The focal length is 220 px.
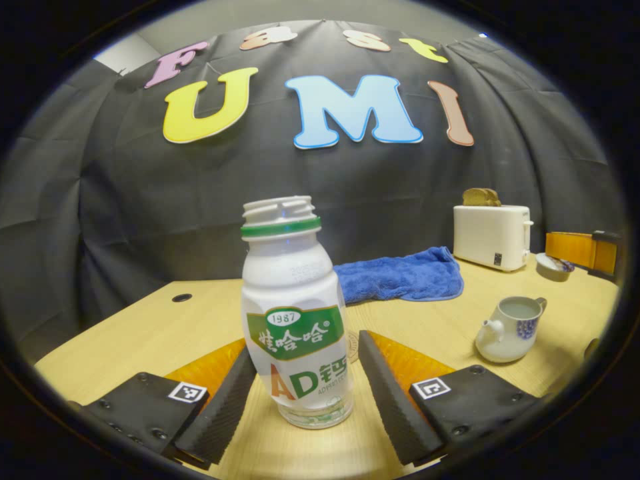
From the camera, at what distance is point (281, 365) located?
0.086m

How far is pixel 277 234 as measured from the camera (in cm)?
8.6

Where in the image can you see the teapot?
(506,330)

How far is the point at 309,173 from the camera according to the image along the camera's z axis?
47.3 cm

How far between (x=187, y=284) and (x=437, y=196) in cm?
77.1

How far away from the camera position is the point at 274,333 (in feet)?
0.275

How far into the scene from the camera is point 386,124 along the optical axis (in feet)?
1.510

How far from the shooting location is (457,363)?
158 mm

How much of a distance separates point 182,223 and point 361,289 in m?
0.470

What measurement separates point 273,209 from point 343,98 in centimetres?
54.4

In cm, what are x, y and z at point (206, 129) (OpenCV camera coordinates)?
(-28.6, -33.1, 41.7)

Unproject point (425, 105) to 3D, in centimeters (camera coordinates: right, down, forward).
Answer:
(34.2, -47.1, 46.7)

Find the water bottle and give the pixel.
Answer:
(296, 320)

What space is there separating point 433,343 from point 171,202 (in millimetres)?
643

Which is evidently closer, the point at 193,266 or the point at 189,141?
the point at 189,141

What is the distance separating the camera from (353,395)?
0.148 meters

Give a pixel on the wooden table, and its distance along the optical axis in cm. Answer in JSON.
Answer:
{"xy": [143, 334], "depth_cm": 23.4}

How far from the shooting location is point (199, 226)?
475mm

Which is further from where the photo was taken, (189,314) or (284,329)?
(189,314)
